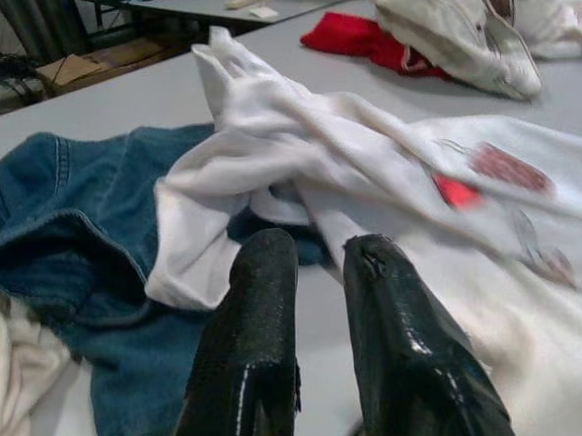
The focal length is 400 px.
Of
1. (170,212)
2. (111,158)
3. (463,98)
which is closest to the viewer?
(170,212)

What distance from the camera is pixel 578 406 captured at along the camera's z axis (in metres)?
0.209

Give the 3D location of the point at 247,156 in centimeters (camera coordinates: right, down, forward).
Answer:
(-3.0, -4.2, 27.5)

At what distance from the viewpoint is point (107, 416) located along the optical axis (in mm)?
205

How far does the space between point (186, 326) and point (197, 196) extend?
8.7cm

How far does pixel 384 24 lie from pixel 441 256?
49.2cm

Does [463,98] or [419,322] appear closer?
[419,322]

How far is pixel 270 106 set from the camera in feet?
0.872

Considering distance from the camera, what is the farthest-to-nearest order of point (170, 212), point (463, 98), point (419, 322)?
point (463, 98), point (170, 212), point (419, 322)

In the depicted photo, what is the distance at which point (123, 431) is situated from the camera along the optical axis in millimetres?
200

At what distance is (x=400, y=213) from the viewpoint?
28.0 centimetres

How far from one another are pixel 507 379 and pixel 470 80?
17.40 inches

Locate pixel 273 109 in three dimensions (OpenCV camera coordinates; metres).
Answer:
(-0.011, -0.072, 0.266)

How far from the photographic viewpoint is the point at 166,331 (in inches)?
9.74

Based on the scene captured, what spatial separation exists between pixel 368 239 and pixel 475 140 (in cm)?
25.9

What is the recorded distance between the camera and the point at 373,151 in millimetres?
264

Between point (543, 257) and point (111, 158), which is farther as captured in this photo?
point (111, 158)

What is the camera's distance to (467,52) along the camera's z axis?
19.88 inches

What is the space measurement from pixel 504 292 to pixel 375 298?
0.222 meters

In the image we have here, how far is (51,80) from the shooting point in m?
1.273

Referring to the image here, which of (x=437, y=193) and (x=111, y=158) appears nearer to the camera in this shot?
(x=437, y=193)

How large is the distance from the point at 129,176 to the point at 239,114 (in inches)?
5.60

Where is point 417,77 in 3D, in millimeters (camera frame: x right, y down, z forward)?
(194, -214, 609)
